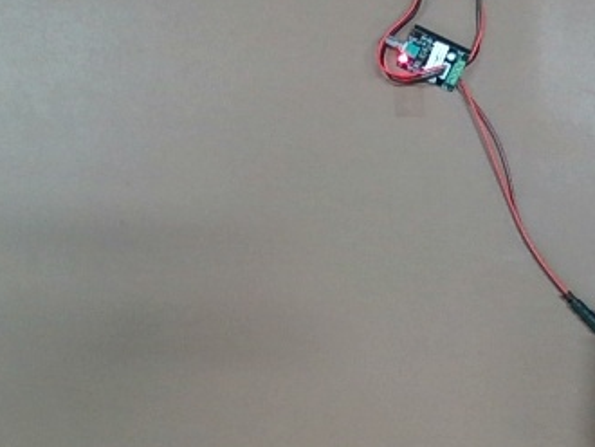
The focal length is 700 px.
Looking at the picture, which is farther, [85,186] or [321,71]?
[85,186]

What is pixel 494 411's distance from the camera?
22.23 inches

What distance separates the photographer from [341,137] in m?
0.555

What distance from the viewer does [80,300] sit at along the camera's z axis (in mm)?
599

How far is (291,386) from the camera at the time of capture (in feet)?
1.918

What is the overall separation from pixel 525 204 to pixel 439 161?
3.04 inches

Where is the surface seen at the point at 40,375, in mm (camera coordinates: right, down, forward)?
(-214, 128, 611)

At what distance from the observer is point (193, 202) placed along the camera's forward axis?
577mm

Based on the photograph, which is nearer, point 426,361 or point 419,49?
point 419,49

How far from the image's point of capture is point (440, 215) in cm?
55.2

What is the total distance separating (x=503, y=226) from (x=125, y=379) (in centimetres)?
33.8

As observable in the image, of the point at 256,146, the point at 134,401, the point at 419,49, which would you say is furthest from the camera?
the point at 134,401

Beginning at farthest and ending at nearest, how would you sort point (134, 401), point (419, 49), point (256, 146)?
point (134, 401), point (256, 146), point (419, 49)

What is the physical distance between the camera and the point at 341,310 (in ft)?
1.876

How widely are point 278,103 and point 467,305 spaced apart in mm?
222

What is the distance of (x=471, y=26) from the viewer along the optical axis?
20.93 inches

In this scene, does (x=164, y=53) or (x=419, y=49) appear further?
(x=164, y=53)

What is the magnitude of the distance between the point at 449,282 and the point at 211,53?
26.4 cm

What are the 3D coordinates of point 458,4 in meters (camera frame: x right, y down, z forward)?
(0.126, -0.171, 0.531)

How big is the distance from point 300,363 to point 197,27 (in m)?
0.283

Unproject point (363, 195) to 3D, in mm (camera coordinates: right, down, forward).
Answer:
(53, -22, 559)

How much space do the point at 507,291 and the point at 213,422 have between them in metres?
0.268

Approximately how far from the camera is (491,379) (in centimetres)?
56.2
